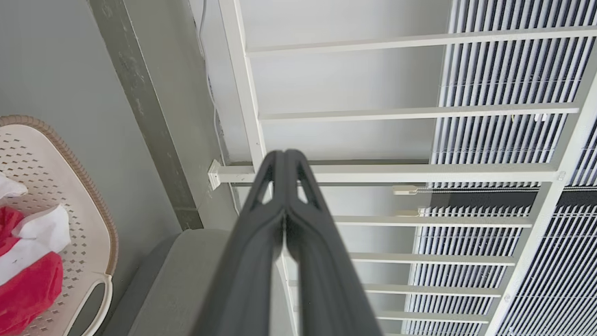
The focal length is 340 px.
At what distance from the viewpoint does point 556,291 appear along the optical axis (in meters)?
1.280

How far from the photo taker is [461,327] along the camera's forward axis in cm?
136.2

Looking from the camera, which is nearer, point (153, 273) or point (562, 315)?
point (153, 273)

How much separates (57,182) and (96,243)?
115mm

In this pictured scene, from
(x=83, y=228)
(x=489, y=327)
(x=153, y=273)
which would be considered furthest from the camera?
(x=489, y=327)

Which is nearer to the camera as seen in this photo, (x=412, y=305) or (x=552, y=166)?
(x=552, y=166)

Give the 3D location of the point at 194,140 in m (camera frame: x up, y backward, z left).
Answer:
(0.078, -0.932, 0.298)

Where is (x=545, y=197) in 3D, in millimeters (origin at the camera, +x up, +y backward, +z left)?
(-83, -979, -693)

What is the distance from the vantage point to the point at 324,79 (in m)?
1.070

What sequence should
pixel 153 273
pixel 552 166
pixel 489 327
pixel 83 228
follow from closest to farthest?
pixel 83 228
pixel 153 273
pixel 552 166
pixel 489 327

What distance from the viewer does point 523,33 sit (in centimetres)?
72.2

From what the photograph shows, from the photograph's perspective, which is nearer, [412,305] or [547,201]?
[547,201]

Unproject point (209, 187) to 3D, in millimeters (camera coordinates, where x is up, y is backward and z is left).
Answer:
(-60, -1037, 280)

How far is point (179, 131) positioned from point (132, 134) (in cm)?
11.7

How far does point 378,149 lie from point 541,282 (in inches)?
30.22

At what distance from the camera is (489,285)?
1.250 m

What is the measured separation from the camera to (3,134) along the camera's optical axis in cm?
34.3

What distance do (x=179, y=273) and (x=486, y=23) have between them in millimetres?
851

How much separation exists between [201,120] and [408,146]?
2.241 ft

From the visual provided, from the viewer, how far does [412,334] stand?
4.625 ft

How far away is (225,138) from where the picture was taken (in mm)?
1197

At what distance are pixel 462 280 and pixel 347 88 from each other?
0.801 m

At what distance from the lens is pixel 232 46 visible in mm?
772
